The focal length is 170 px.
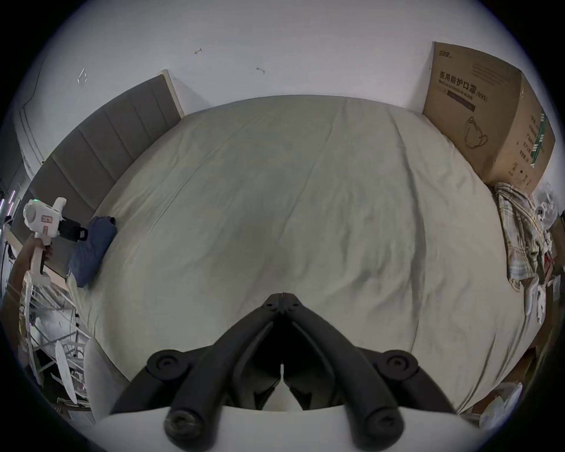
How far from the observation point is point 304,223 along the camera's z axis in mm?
249

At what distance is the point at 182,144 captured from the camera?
19.81 inches

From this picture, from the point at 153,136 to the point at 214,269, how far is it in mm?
933

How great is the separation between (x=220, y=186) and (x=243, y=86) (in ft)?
2.645

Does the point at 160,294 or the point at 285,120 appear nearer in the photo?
the point at 160,294

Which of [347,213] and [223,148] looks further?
[223,148]

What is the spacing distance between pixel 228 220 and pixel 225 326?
16.4 centimetres

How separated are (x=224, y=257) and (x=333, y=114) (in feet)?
1.924

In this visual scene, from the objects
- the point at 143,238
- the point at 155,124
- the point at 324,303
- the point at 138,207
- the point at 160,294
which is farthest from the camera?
the point at 155,124

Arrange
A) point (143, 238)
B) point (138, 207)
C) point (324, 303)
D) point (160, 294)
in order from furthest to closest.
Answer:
point (138, 207) → point (143, 238) → point (160, 294) → point (324, 303)

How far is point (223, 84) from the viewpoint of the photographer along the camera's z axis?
698mm

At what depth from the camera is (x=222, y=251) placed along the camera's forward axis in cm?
23.8

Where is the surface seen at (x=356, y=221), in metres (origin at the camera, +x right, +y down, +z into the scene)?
(0.114, -0.007, 0.241)

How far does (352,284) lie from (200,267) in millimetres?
214

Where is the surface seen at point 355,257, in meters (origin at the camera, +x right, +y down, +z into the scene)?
(0.099, 0.042, 0.210)

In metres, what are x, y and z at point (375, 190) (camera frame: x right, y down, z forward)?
(0.172, -0.065, 0.273)

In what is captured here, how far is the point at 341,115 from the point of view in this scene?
0.487 m

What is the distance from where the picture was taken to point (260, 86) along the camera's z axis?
701mm

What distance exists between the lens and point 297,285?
19.9 cm

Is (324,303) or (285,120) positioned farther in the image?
(285,120)

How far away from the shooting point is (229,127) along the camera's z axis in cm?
51.0

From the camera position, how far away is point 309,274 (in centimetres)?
20.5

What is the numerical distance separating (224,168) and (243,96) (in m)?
0.738
